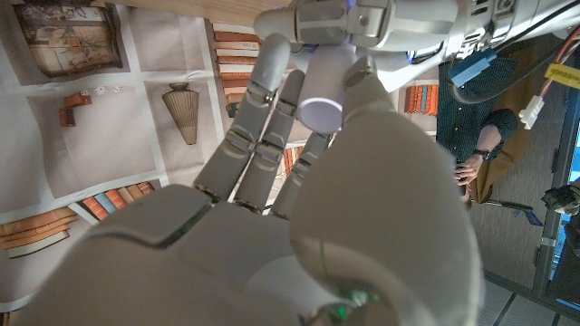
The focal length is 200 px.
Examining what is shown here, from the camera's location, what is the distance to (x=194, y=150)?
1.671 feet

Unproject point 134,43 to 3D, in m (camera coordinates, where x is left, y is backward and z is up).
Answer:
(0.332, -0.420, 0.244)

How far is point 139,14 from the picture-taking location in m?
0.42

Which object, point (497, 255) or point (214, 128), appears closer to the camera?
point (214, 128)

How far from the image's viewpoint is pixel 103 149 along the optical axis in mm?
424

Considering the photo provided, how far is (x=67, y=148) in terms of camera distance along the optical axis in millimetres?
390

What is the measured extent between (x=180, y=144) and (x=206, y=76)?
16.7cm

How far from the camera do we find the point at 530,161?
1.33m

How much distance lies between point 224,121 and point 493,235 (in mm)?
2078

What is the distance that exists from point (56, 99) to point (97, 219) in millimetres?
233

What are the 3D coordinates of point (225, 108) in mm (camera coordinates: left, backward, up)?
(179, -528, 150)

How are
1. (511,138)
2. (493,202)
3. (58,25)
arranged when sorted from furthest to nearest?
1. (493,202)
2. (511,138)
3. (58,25)

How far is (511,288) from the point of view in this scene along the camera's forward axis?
58.43 inches

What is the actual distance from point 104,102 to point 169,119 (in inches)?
4.44

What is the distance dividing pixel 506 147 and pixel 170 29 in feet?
5.97

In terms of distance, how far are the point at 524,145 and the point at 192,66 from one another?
6.056 feet

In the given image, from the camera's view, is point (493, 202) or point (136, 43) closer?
point (136, 43)

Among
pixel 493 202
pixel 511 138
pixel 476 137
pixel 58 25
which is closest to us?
pixel 58 25

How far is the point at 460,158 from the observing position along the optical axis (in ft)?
3.62

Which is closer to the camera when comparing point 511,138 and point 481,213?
point 511,138

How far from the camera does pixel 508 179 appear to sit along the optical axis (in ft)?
4.65

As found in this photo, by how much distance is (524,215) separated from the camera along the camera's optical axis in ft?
4.59

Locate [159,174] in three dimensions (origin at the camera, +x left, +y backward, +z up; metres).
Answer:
(0.321, -0.482, -0.009)
